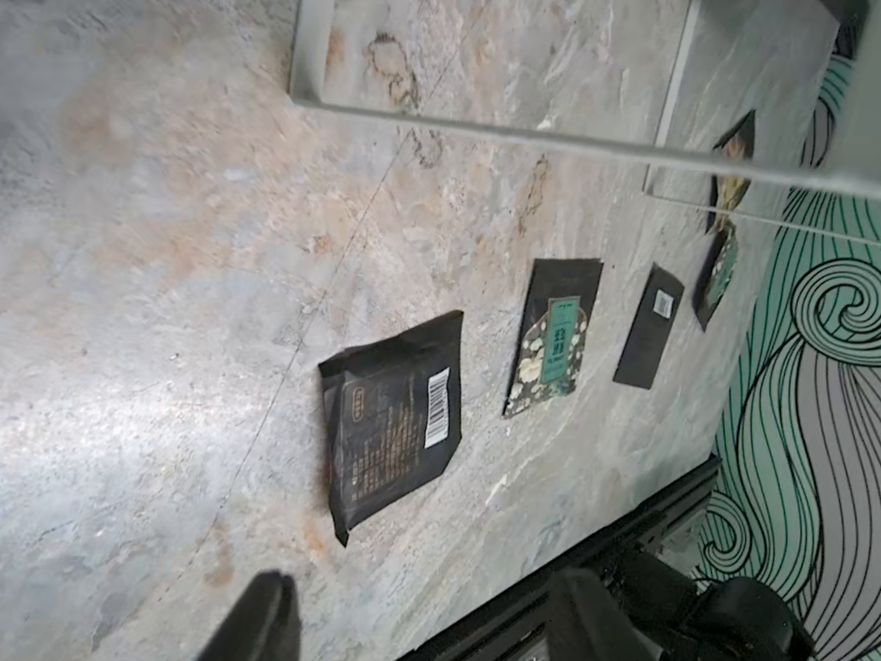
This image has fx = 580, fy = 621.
**Question:** From the fingertips, how far forward (along the gripper axis) is the barcode bag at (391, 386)?
**Answer:** 13.7cm

**Question:** Can you confirm the barcode bag lies to the right of the end effector? Answer yes or no.
**Answer:** no

